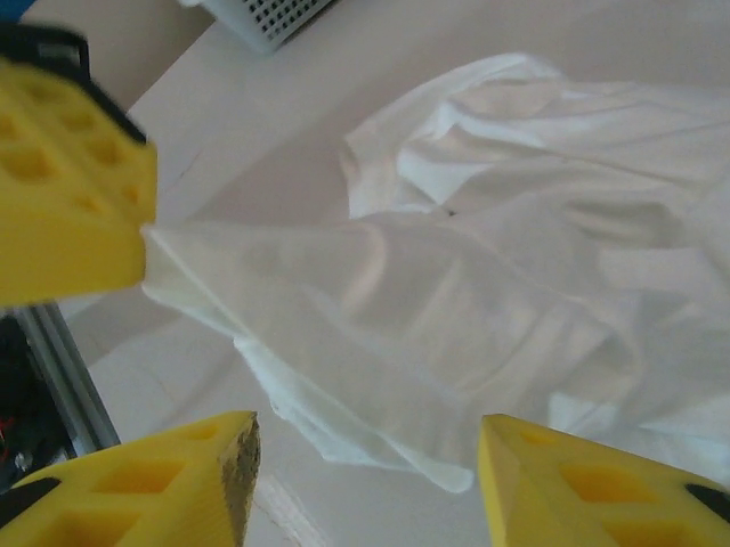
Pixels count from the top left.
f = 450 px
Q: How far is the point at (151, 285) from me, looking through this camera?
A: Approximately 0.106 meters
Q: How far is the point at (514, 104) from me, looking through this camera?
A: Approximately 0.316 meters
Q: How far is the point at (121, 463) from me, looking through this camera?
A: Approximately 0.071 meters
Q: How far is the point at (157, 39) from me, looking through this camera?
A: Approximately 0.633 meters
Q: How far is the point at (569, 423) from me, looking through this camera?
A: Approximately 0.166 meters
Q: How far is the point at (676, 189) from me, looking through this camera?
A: Approximately 0.214 meters
